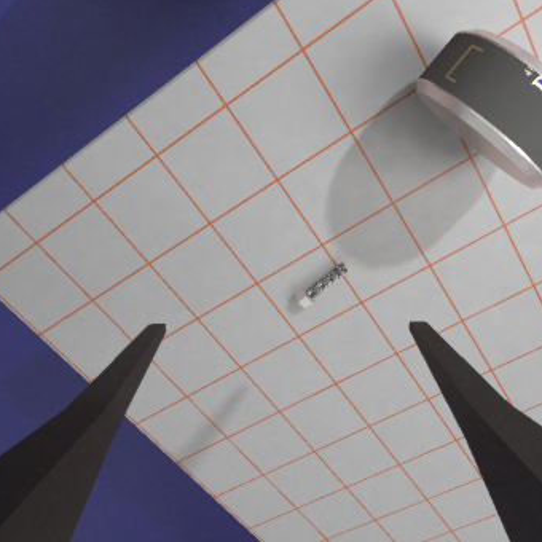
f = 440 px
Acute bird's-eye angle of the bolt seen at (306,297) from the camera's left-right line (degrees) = 44°
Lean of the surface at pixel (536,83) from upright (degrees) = 71°
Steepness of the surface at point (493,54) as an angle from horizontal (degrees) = 49°
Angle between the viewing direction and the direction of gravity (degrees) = 27°
